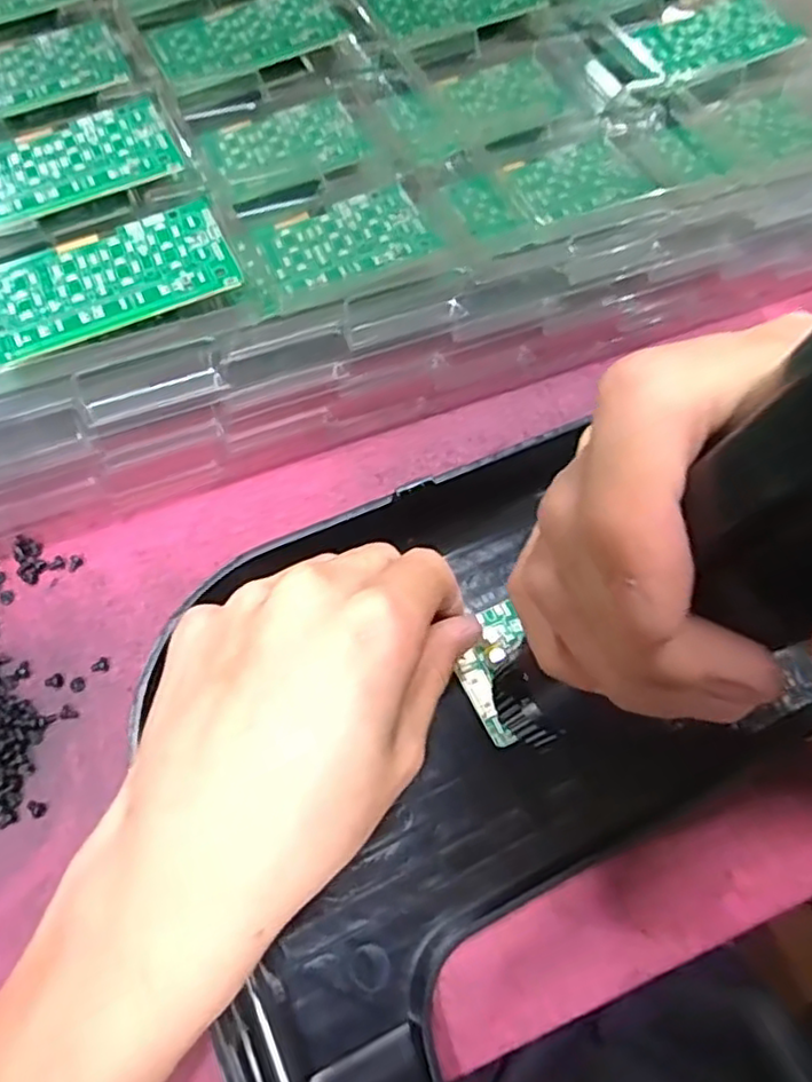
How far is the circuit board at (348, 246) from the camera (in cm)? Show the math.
Edges: (266, 266), (421, 216)
True size ≈ 7.1 cm
Size in the image = √((421 − 266)² + (266 − 216)²) = 163 px
Focal length ≈ 730 px
Depth = focal length × true size ÷ size in the image = 730 × 7.1 ÷ 163 = 31.8 cm
